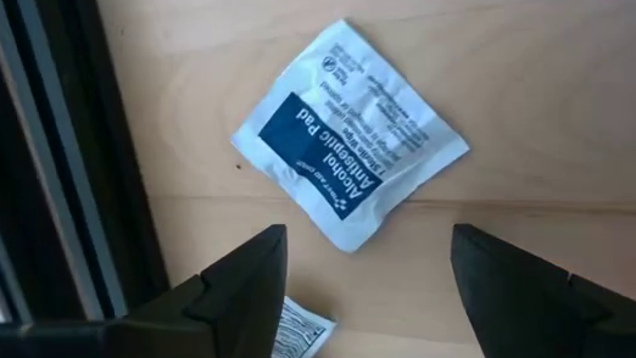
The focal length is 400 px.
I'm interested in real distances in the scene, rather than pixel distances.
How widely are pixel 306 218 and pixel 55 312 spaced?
123 millimetres

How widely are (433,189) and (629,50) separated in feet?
0.165

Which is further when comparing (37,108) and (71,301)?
(71,301)

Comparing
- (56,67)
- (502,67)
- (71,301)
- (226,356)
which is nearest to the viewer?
(226,356)

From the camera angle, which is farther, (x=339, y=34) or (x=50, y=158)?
(x=50, y=158)

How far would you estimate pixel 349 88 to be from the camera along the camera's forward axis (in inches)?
3.89

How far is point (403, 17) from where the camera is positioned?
90 mm

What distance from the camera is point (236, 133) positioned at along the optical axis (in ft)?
0.373

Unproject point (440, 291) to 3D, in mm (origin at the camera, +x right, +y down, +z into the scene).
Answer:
(34, 31, 109)

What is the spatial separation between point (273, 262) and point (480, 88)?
0.061 meters

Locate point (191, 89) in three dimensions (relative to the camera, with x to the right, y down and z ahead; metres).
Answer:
(-0.038, -0.027, 0.118)

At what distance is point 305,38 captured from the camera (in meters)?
0.100

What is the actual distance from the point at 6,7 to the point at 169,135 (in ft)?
0.176

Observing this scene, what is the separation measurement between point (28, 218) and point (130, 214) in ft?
0.177

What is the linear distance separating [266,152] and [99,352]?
0.263 ft

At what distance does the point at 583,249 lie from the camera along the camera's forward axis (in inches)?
3.61

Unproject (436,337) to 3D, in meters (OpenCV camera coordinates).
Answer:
(0.035, 0.046, 0.114)

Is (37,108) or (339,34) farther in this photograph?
(37,108)

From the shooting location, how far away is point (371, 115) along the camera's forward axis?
0.324 feet

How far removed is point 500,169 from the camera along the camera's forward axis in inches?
3.67

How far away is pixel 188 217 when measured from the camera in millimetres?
135

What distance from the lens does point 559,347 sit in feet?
0.204

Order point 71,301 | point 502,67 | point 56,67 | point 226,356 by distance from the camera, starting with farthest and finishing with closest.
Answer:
point 71,301
point 56,67
point 502,67
point 226,356
